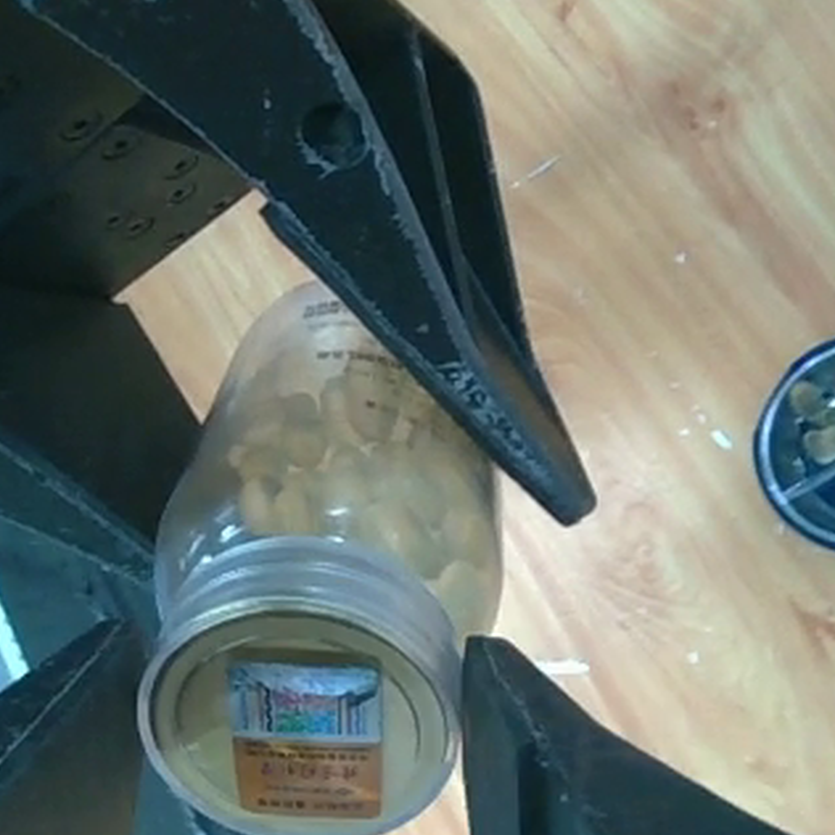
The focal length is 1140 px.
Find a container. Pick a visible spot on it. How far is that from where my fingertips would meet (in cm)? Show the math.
Where the fingertips would meet: pixel (300, 652), depth ~ 14.9 cm
Container: pixel (328, 545), depth ~ 14.0 cm
Forward = object depth - fingertip depth = 14.0 - 14.9 = -0.9 cm
Right of the fingertips ~ 0.4 cm
Down from the fingertips ~ -1.4 cm
Straight-line distance = sqrt(forward**2 + right**2 + down**2) = sqrt((-0.9)**2 + 0.4**2 + (-1.4)**2) = 1.7 cm
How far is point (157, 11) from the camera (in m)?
0.115
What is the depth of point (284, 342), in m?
0.183
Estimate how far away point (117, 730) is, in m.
0.138
